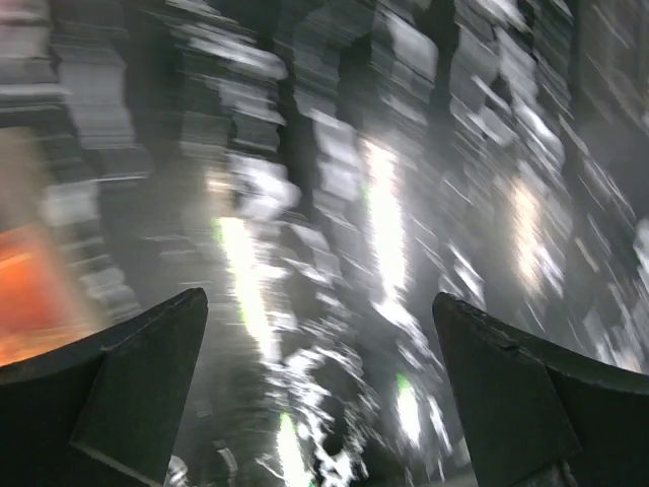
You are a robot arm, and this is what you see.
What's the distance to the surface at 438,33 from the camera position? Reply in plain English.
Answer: Seen from the camera, the surface at 438,33 lies at a depth of 251 mm.
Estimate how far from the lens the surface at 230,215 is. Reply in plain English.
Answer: The estimated depth of the surface at 230,215 from the camera is 274 mm.
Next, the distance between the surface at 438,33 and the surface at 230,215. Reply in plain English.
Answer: The actual distance between the surface at 438,33 and the surface at 230,215 is close to 181 mm.
